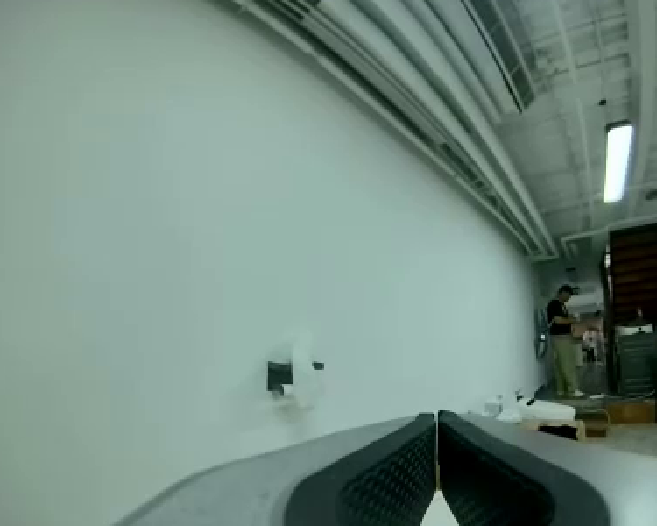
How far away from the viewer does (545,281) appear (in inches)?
145.90

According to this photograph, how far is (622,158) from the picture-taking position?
3.619 ft

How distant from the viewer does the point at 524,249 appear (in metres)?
3.330

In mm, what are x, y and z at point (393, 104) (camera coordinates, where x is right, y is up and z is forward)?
(345, 1009, 1527)

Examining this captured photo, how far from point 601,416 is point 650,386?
2.686ft

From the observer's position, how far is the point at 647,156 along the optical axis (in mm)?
1166

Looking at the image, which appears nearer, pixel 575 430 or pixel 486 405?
pixel 575 430

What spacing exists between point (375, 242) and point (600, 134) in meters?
2.158

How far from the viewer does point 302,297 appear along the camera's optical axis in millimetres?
1019

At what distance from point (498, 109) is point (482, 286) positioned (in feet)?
4.847

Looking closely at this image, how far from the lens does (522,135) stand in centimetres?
170.9

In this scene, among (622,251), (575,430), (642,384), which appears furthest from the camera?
(622,251)

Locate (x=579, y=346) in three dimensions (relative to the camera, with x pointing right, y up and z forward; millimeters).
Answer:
(3527, -1221, 2564)

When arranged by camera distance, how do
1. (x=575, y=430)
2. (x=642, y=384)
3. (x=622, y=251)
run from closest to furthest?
(x=575, y=430), (x=642, y=384), (x=622, y=251)

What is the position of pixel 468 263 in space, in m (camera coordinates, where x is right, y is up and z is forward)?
(1.125, 0.005, 1.951)

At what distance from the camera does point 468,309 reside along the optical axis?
71.84 inches

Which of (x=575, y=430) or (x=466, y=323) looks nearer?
(x=575, y=430)

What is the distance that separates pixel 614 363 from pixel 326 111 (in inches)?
187.20

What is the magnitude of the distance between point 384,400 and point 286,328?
0.603m

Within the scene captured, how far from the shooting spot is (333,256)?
44.94 inches

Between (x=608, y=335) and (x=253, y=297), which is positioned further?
(x=608, y=335)

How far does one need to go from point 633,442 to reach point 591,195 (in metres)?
2.747

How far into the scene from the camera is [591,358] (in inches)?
98.35
